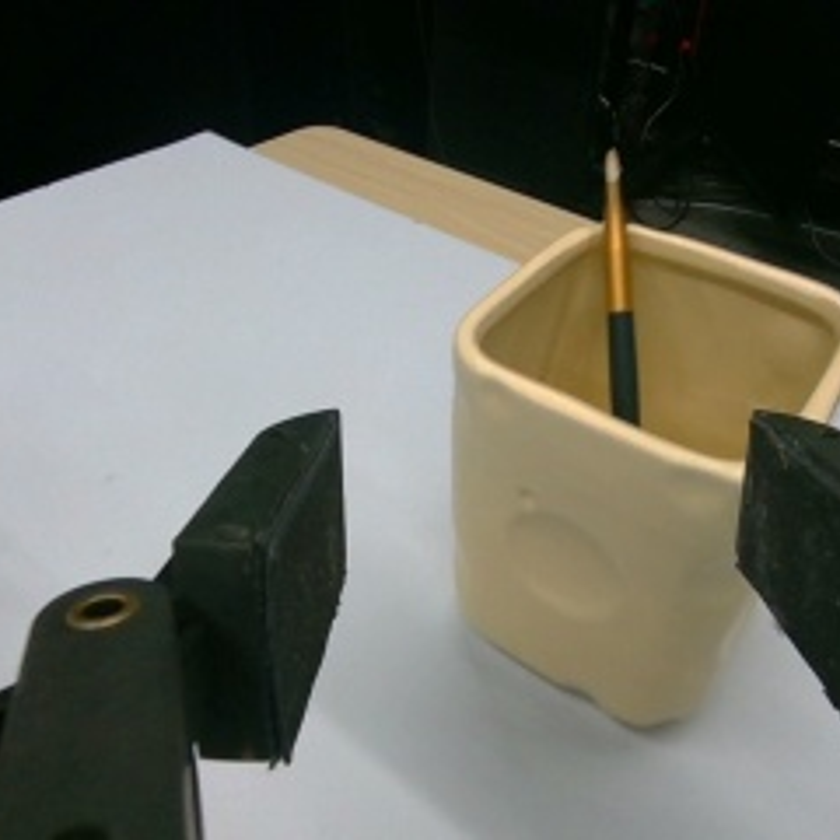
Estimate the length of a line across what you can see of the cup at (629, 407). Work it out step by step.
Physical size: about 12.7 cm
Edges: (518, 658), (702, 246)
Size in pixels = sqrt((702 - 518)^2 + (658 - 246)^2) = 451 px
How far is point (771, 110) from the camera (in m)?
1.76
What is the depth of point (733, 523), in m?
0.15
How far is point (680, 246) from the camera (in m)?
0.20
